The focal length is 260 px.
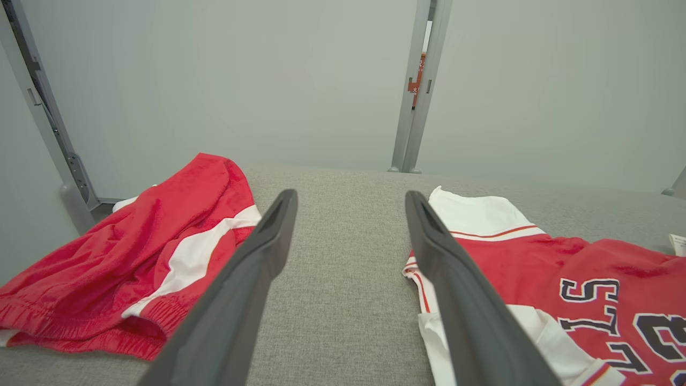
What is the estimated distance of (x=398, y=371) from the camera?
0.189 m

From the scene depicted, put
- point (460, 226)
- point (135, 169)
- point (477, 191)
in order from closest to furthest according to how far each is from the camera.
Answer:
point (460, 226), point (477, 191), point (135, 169)

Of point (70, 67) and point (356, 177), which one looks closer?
point (356, 177)

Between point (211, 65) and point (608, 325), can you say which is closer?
point (608, 325)

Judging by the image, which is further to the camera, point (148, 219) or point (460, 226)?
point (460, 226)

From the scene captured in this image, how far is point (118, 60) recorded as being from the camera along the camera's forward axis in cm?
65.3

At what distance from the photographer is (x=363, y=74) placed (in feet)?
2.242

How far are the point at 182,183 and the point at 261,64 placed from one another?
1.510 ft

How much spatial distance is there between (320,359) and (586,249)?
11.67 inches

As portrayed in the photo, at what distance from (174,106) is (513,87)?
932 millimetres

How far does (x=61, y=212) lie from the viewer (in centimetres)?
58.3

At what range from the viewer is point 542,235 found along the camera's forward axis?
304 mm

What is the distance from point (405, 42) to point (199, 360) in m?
0.739

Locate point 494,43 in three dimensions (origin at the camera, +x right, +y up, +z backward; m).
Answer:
(0.387, 0.356, -0.649)

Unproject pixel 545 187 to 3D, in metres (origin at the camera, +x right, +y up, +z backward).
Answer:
(0.375, -0.007, -0.473)

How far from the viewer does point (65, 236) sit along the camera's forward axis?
59.4 cm

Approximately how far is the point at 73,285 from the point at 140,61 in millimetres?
696

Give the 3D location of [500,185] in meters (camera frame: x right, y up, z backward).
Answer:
(0.281, -0.002, -0.460)

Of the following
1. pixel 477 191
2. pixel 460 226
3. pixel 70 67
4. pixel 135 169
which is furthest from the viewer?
pixel 135 169

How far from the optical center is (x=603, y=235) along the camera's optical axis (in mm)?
337

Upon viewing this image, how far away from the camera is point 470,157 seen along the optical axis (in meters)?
0.797

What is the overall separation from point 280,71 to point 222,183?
0.451 meters

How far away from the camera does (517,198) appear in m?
0.414
